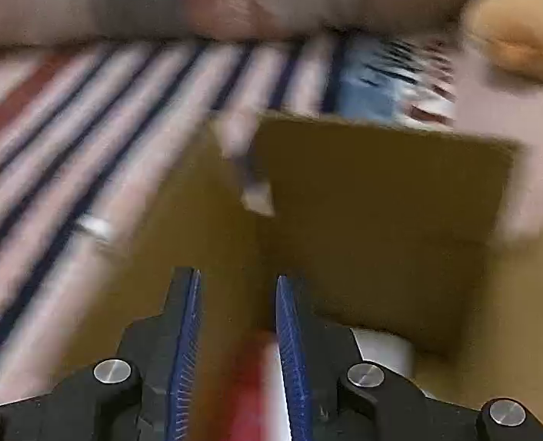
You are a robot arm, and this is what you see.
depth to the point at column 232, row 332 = 26.2 cm
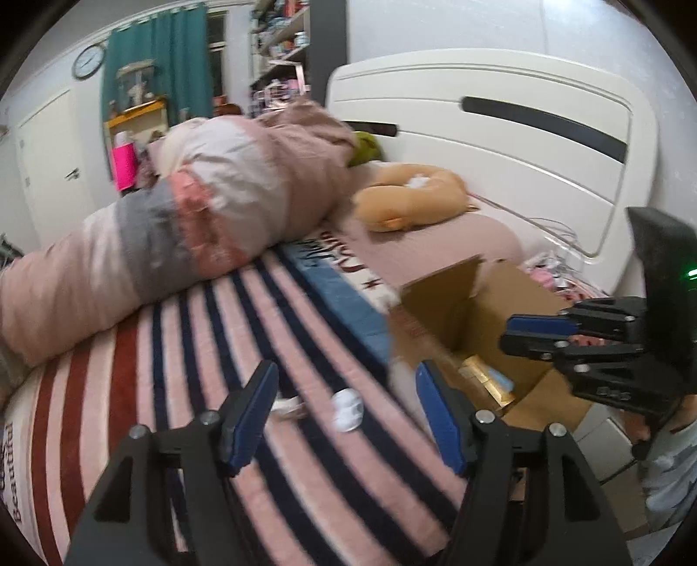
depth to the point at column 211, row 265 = 55.5 cm
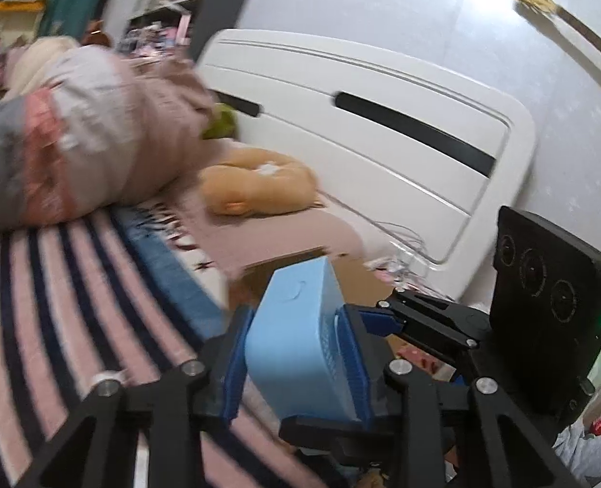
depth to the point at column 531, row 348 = 10.5 cm
